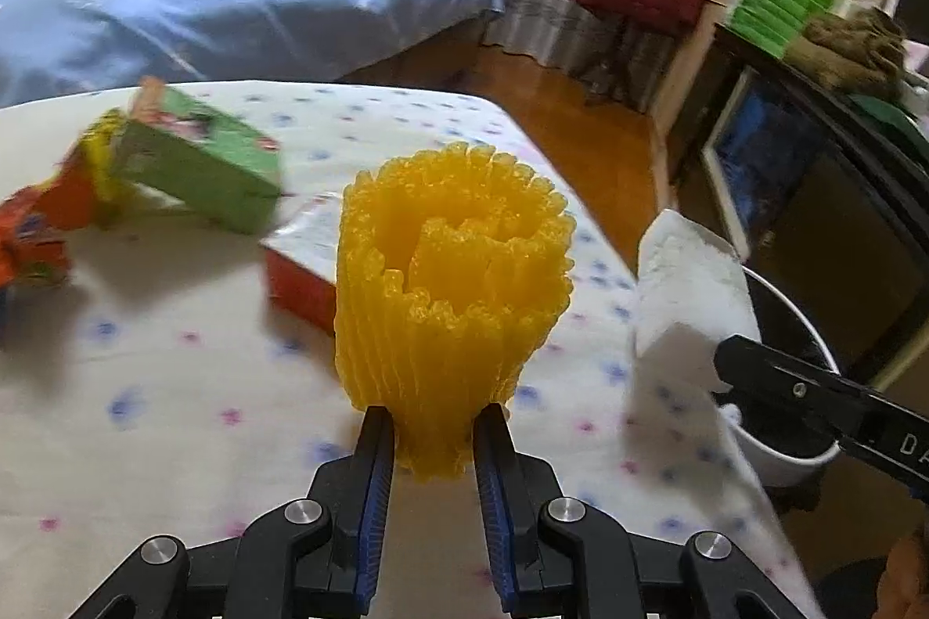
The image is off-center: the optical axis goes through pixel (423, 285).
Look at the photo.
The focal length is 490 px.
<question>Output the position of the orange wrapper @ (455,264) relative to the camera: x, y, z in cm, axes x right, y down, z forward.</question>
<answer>[0.5, -0.7, 10.2]</answer>
